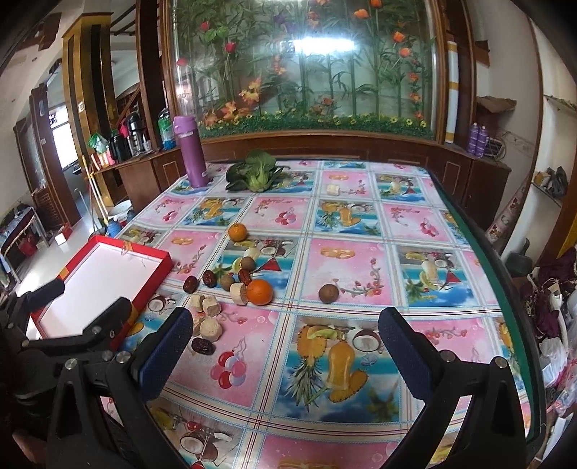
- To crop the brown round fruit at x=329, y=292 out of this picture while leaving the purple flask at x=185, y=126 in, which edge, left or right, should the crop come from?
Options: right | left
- right
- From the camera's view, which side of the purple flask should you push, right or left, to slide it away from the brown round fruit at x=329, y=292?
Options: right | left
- right
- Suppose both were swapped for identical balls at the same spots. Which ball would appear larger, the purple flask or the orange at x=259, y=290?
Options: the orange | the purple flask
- the orange
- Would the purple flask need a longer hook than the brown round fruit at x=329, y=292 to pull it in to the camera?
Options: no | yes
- yes
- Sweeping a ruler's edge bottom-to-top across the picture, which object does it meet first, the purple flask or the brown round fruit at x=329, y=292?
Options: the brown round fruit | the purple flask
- the brown round fruit
